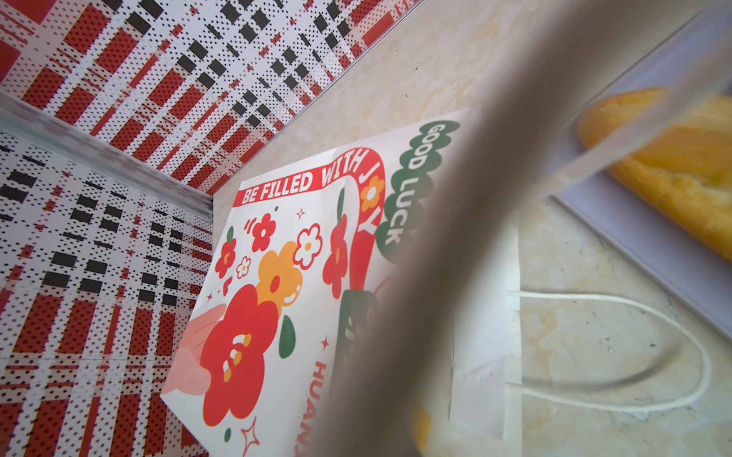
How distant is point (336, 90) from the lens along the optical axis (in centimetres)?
48.6

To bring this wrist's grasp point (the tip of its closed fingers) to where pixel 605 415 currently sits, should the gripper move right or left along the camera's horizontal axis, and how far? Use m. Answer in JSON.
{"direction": "right", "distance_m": 0.155}

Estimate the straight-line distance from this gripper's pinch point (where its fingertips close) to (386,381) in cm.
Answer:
15.1

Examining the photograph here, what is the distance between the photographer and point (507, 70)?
0.309 m

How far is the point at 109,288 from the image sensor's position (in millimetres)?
383

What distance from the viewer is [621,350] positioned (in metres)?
0.175

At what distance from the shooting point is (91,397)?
308mm

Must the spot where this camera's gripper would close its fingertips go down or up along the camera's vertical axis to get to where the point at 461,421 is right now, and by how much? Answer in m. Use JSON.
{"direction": "down", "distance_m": 0.094}

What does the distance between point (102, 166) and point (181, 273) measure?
0.222 meters

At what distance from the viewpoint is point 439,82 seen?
35.8cm

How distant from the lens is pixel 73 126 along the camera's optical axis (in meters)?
0.431

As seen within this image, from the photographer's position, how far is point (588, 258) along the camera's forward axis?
0.203 metres

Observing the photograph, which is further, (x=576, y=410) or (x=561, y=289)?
(x=561, y=289)

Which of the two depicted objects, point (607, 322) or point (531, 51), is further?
point (531, 51)

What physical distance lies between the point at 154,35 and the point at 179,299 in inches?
16.00

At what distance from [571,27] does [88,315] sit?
2.270ft

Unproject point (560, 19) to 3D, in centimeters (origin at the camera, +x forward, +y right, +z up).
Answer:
(29.9, 22.2, 22.7)

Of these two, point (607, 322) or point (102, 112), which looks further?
point (102, 112)

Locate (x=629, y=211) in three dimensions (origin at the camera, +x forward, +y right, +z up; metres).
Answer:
(0.198, 0.201, 0.010)

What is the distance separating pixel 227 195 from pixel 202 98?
176mm

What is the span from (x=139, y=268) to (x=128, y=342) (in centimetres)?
12.1

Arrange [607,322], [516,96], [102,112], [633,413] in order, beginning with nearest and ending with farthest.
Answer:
[633,413] → [607,322] → [516,96] → [102,112]

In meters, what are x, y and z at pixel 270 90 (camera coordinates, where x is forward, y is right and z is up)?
(0.519, -0.202, 0.257)

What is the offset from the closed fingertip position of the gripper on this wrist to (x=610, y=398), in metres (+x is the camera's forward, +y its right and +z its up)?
(0.076, 0.160, -0.056)

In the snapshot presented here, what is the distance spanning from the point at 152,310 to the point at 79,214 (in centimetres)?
18.0

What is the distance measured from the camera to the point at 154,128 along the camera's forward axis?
48.3 centimetres

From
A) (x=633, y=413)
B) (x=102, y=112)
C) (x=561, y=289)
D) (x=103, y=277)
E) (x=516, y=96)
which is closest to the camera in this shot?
(x=633, y=413)
